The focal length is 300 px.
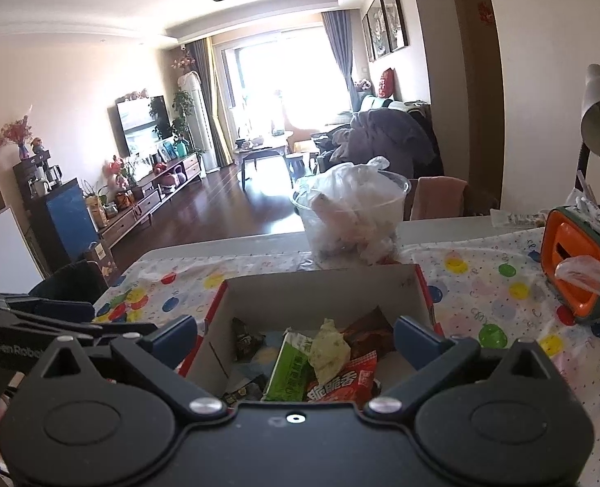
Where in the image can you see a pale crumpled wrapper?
(329,349)

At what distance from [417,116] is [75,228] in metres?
2.791

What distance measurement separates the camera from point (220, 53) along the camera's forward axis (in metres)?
4.236

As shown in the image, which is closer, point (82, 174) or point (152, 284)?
point (152, 284)

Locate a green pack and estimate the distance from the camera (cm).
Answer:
[288, 371], 34.4 cm

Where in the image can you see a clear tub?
(353, 222)

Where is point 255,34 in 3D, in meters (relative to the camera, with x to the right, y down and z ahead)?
(-0.706, -3.365, 4.026)

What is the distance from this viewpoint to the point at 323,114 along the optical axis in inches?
179.77

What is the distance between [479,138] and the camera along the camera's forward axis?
6.300ft

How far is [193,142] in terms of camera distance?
14.919 ft

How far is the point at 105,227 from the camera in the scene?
2432mm

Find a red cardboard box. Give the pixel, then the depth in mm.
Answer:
(324, 291), 434 mm

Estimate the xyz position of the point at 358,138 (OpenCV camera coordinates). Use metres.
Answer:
(0.393, -0.703, 1.929)

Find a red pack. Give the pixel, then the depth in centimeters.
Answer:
(344, 382), 31.0 centimeters

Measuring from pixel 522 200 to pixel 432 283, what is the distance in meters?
0.821

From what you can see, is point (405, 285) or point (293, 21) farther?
point (293, 21)

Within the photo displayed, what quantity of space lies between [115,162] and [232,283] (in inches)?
132.01

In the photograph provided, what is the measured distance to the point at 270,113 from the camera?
4.605 meters

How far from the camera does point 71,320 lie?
0.188 metres

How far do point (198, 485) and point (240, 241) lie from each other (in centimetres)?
77.1

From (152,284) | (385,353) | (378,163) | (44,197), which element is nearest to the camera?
(385,353)

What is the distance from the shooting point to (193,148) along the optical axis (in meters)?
4.552
